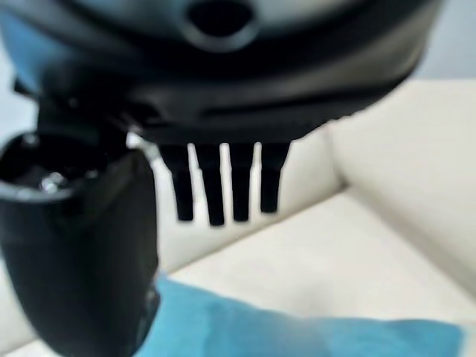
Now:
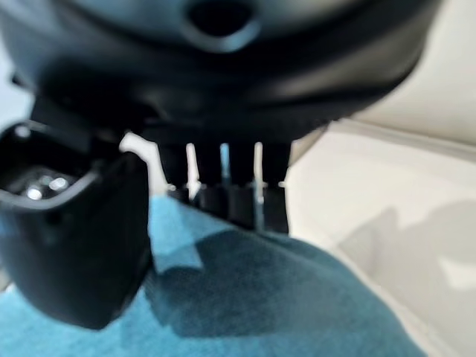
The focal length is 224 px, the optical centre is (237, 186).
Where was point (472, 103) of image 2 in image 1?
[435, 221]
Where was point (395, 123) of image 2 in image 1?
[386, 207]
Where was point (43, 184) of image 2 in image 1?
moved
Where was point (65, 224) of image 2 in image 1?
on the gripper
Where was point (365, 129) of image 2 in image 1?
[365, 202]
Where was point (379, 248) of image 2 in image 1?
[329, 303]
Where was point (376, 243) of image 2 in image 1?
[329, 299]
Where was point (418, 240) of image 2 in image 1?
[358, 309]
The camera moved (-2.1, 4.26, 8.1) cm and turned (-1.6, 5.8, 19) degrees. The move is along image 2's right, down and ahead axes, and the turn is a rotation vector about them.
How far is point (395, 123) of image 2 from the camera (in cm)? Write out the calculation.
Same point in image 1: (386, 207)
Lens distortion: small
Corrected for the turn = (386, 207) rotated by (1.6, -5.8, -19) degrees = (354, 157)
Shift in x = 354 - 395 = -41 px
Pixels from centre = 354 - 237 = 117 px
Depth = (focal length * move right - pixels from centre * move ahead) / shift = (224 * (-2.1) - 117 * 8.1) / (-41) = (-470.4 - 947.7) / (-41) = -1418.1 / (-41) = 34.6 cm
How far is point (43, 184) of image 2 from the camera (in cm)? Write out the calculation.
Same point in image 1: it moved, so can't triangulate
Depth by eye ≈ 5.6 cm
